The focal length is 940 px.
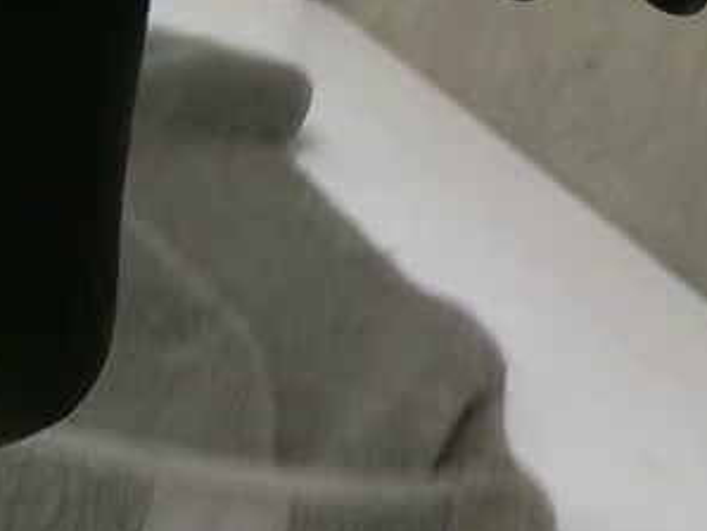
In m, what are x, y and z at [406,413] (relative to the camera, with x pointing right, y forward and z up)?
(0.023, 0.391, -0.062)

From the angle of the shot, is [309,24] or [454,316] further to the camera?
[309,24]

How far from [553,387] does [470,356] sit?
5.9 cm

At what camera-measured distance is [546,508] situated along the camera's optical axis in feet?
1.230

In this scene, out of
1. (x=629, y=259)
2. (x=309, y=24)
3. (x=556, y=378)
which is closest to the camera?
(x=556, y=378)

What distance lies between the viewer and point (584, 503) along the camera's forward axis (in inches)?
15.46

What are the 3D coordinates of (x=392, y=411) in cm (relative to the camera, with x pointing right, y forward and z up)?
(1.7, 39.0, -6.1)

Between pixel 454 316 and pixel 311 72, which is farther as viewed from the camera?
pixel 311 72

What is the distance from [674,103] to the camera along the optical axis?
0.714 metres

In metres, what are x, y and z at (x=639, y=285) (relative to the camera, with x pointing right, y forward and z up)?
(0.206, 0.655, -0.014)

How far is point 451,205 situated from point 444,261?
0.097 metres

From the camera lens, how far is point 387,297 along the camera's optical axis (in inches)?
18.66

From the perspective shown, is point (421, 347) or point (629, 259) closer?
point (421, 347)

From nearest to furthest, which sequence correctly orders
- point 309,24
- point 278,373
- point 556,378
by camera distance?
1. point 278,373
2. point 556,378
3. point 309,24

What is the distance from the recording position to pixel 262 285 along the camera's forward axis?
44.4 centimetres

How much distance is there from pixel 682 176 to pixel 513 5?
0.767 feet

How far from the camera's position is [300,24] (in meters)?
0.899

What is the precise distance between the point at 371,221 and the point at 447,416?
0.636 ft

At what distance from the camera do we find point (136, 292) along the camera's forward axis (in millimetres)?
404

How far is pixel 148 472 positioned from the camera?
1.010 feet

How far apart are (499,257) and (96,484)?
13.96 inches

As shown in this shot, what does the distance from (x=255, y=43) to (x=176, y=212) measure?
340 millimetres

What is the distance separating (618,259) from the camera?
2.266 feet
